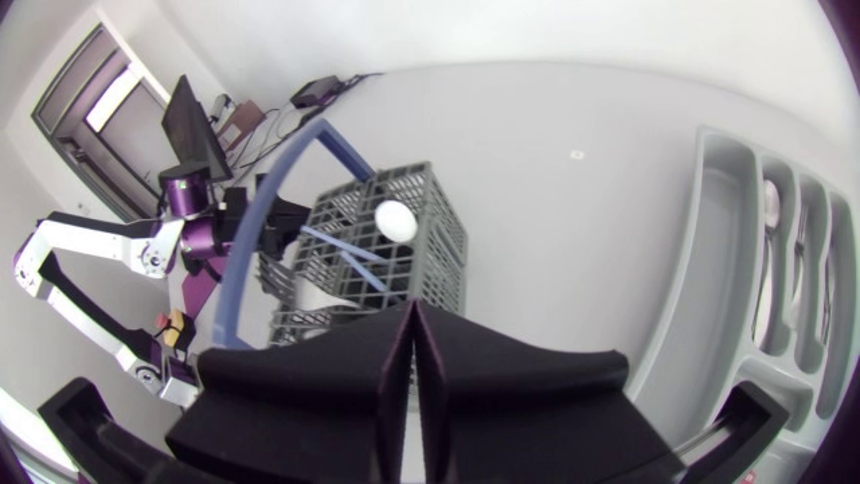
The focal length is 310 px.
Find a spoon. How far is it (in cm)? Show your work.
Position in the image: (393, 218)
Edges: (382, 234), (408, 209)
Size in the image = sqrt((408 - 382)^2 + (234 - 209)^2) = 36 px
Actual size ≈ 3.1 cm
Depth = focal length * actual size / size in the image = 310 * 3.1 / 36 = 26.7 cm
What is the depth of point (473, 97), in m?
0.560
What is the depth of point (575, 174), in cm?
34.7
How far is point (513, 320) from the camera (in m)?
0.282
